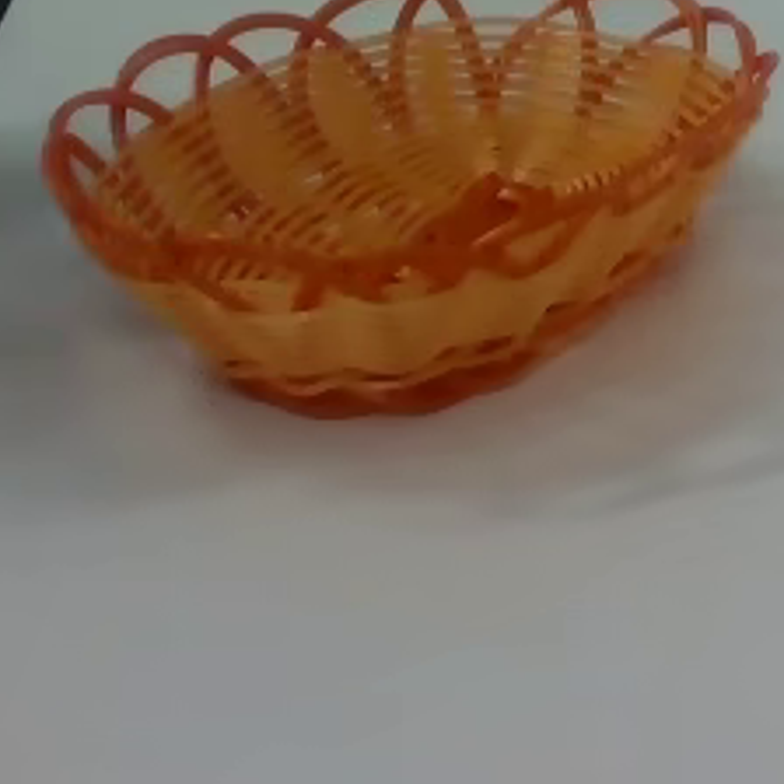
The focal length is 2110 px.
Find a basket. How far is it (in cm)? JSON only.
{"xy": [379, 218], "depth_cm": 45.9}
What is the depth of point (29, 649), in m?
0.337
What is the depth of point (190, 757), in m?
0.310
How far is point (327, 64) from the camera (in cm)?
48.1
